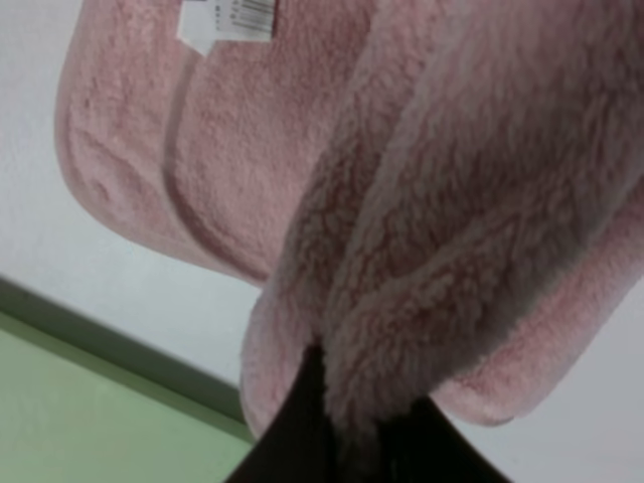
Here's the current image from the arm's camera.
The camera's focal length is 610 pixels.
Prompt: Is the spot at pixel (513, 425) out past 0.46 m from the camera?
Response: No.

Prompt: Is the spot at pixel (156, 278) out past 0.1 m from the camera?
Response: Yes.

Prompt: Is the spot at pixel (181, 291) out past 0.15 m from the camera?
Response: Yes.

Prompt: Is the spot at pixel (37, 395) out past 0.5 m from the camera?
Response: No.

